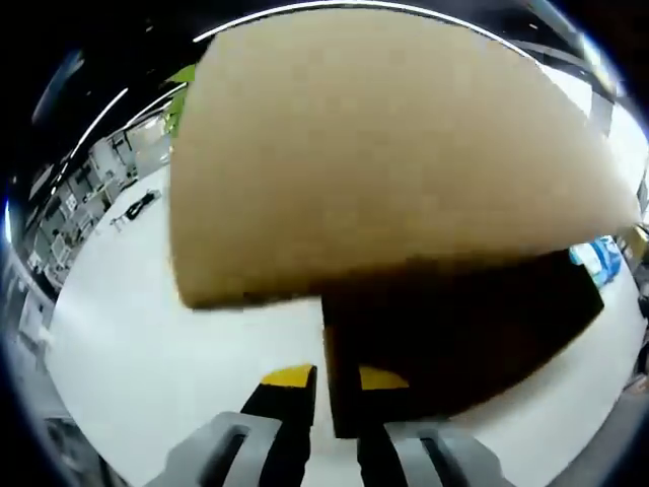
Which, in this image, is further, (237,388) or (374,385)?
(237,388)

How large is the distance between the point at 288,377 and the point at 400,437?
54 mm

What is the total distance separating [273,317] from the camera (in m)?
0.22

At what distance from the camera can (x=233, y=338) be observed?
0.21m

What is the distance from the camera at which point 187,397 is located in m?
0.16

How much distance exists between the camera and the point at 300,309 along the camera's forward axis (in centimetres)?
22.6

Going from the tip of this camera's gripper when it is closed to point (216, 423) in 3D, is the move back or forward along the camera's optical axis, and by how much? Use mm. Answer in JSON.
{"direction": "back", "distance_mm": 80}

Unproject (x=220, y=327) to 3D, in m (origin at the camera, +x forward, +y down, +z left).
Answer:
(0.217, 0.075, 0.134)

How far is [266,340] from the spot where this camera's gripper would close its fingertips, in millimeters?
111

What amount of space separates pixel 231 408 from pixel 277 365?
7.0 cm

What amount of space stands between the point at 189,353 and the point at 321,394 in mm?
165

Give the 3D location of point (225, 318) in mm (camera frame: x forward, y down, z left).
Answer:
(224, 65, 130)

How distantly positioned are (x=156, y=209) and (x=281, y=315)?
0.56 m

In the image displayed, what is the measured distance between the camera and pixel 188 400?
0.16 meters

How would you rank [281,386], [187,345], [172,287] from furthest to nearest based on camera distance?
[172,287] > [187,345] > [281,386]

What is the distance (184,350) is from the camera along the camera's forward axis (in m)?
0.20

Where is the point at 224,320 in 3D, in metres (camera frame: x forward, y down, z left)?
(0.222, 0.067, 0.131)

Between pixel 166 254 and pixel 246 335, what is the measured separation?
0.861ft

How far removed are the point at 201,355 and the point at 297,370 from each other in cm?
17.9

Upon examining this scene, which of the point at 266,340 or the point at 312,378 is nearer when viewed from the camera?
the point at 312,378

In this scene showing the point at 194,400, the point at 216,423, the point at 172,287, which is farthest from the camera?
the point at 172,287

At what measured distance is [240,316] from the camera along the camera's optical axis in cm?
22.5

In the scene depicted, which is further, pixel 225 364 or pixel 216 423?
pixel 225 364

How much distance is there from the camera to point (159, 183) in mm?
597

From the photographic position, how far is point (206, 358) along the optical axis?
0.631 feet

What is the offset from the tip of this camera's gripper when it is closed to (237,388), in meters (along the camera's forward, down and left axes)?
(0.048, 0.075, 0.095)

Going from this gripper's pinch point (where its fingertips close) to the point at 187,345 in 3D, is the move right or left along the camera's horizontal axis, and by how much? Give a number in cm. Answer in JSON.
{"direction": "left", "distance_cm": 17.9}
